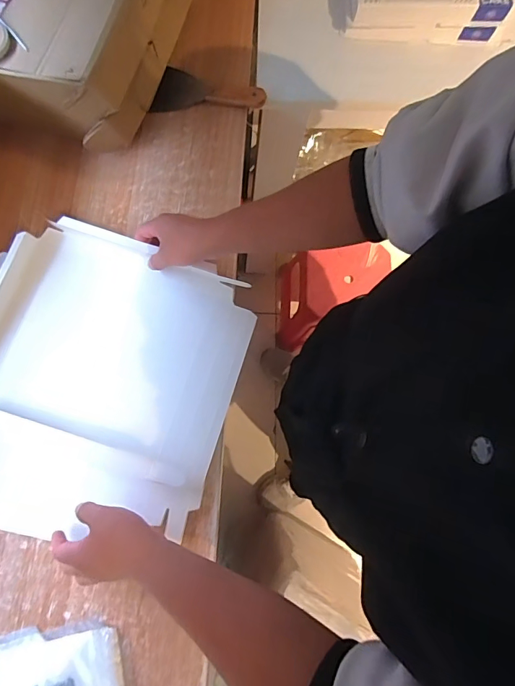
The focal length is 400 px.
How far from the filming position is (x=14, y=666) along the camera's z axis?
0.45 m

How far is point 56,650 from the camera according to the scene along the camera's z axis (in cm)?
45.2

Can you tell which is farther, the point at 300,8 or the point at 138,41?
the point at 300,8

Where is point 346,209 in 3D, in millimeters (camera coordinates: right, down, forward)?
(84, -132, 398)

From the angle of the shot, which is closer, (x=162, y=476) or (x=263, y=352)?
(x=162, y=476)

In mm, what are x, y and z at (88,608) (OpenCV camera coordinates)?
(-197, 302, 470)

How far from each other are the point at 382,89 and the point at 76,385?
675mm

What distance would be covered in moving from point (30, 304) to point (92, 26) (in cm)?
38.2

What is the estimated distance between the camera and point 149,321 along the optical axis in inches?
20.86

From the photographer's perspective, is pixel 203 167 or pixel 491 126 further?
pixel 203 167

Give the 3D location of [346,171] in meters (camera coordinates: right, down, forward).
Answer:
(0.082, -0.164, 0.384)

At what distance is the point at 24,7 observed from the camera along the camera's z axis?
467 millimetres

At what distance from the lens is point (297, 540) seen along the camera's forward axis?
3.589 feet

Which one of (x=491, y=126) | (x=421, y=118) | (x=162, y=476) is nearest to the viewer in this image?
(x=491, y=126)

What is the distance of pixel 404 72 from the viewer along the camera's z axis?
0.68 metres

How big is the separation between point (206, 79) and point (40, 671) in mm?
806

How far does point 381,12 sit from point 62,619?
93.6cm

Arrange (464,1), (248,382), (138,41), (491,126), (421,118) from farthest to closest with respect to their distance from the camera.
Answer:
(248,382)
(464,1)
(138,41)
(421,118)
(491,126)

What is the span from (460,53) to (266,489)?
1114mm

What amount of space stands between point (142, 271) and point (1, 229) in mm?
251

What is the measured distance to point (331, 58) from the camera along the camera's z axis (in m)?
0.65

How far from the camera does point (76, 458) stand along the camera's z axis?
1.536 ft

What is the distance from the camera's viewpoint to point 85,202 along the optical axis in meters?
0.56
